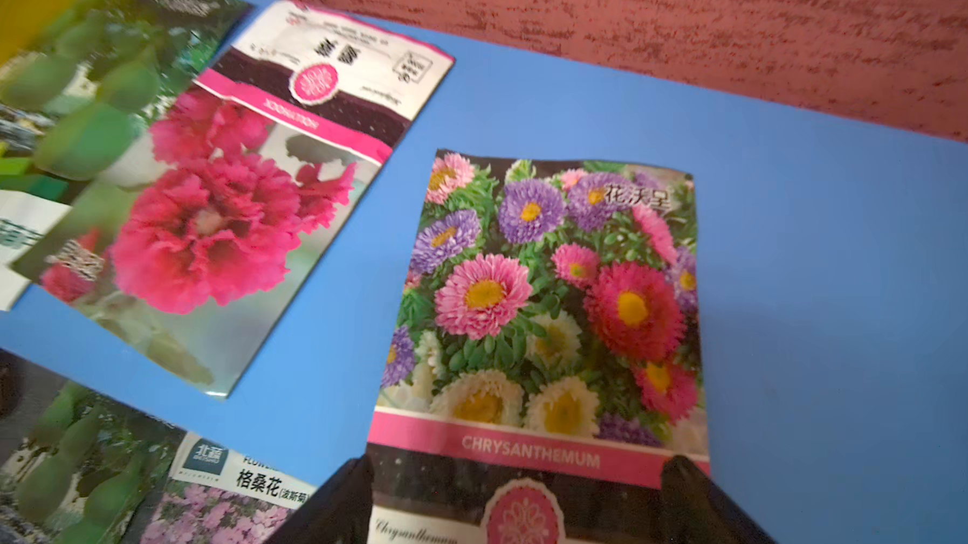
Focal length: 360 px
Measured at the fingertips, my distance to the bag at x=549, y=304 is 58 mm.
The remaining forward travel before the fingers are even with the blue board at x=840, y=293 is 56 mm.
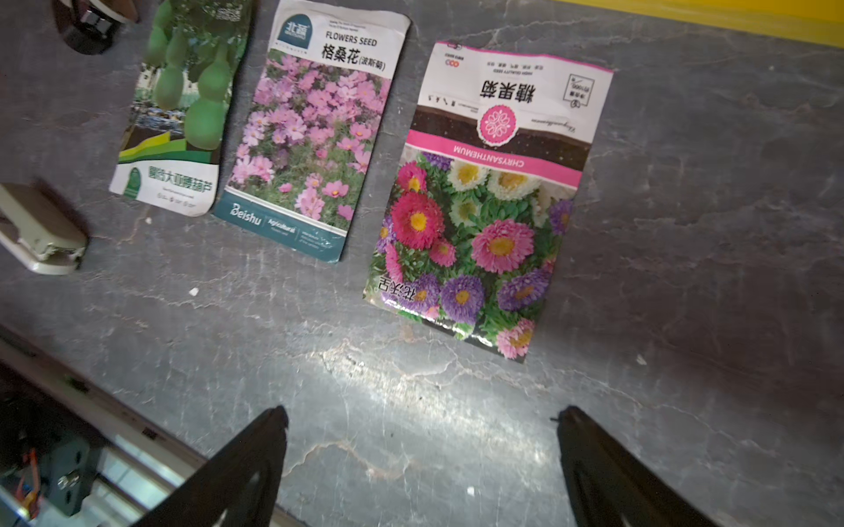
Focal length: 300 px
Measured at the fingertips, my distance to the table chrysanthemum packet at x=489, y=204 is 133 mm.
